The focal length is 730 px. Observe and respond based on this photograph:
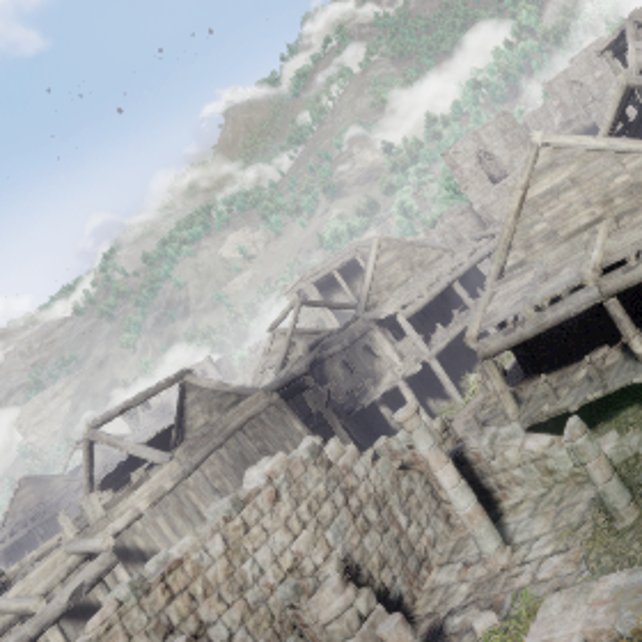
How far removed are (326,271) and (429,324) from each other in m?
23.8

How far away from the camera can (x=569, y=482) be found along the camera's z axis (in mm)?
18394

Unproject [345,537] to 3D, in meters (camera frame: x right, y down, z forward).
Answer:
(0.70, 4.70, 18.09)

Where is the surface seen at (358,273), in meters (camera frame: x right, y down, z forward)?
(3.53, -4.41, 64.32)

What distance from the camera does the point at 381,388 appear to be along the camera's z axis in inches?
1434

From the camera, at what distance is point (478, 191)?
5314 cm

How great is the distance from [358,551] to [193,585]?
4.13 meters

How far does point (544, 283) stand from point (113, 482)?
23.9m

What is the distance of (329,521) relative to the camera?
17981 millimetres

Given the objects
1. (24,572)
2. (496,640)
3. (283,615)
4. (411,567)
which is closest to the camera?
(496,640)

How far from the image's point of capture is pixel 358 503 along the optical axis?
61.4 feet

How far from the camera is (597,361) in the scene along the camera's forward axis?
19.1 metres

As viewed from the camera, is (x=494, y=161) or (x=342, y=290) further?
(x=342, y=290)

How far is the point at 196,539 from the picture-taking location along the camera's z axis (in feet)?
52.6

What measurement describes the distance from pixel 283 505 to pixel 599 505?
6.90m

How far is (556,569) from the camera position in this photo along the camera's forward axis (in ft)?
51.1

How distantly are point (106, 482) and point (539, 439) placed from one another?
75.7 ft

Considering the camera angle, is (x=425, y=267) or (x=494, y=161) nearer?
(x=425, y=267)

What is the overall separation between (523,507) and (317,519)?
5.17 metres

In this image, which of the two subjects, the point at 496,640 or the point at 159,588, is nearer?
the point at 496,640

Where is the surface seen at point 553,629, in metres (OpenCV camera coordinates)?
(4.02, 5.05, 13.23)

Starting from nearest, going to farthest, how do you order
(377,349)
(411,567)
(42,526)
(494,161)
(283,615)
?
(283,615) → (411,567) → (377,349) → (494,161) → (42,526)

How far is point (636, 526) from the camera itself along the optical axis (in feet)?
47.4
